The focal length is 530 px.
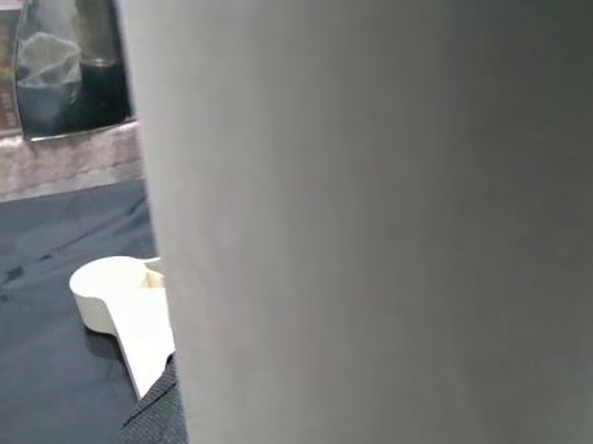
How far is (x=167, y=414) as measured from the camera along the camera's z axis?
0.245 ft

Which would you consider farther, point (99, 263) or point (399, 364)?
point (99, 263)

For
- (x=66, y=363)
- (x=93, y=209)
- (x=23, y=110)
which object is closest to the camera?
(x=66, y=363)

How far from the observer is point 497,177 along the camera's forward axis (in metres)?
0.045

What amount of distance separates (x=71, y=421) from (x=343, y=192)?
313 millimetres

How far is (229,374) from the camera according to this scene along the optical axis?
0.175 feet

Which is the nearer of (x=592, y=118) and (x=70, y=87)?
(x=592, y=118)

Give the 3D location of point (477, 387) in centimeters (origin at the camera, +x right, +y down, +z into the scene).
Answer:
(1.7, 1.6, 4.9)

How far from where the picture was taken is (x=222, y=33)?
46 mm

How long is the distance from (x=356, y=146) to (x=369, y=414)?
2.6cm

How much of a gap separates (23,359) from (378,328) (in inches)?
14.56

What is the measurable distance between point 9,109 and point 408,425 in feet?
3.048

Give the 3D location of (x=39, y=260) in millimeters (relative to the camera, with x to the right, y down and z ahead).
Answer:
(-234, 35, 471)

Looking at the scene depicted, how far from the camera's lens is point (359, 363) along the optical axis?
0.049 meters

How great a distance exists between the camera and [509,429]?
0.050m

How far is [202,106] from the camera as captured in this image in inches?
1.91

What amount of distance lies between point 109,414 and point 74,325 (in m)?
0.102

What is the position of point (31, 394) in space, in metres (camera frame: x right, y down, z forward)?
(-0.167, 0.109, 0.322)

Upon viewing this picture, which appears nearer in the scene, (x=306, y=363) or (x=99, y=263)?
(x=306, y=363)

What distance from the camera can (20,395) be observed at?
1.055 ft

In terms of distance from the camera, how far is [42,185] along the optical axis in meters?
0.857

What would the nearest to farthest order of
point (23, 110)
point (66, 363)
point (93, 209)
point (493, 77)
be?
point (493, 77) < point (66, 363) < point (93, 209) < point (23, 110)
